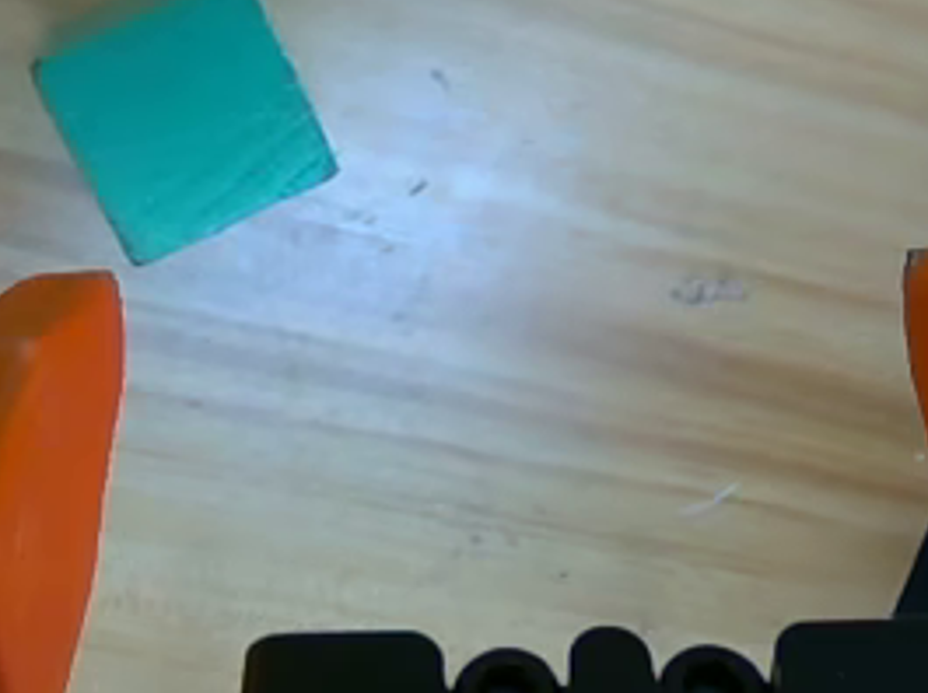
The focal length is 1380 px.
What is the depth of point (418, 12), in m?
0.28
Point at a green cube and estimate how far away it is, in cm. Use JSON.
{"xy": [183, 110], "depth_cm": 23.6}
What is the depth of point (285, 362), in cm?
29.7
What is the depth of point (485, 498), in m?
0.32
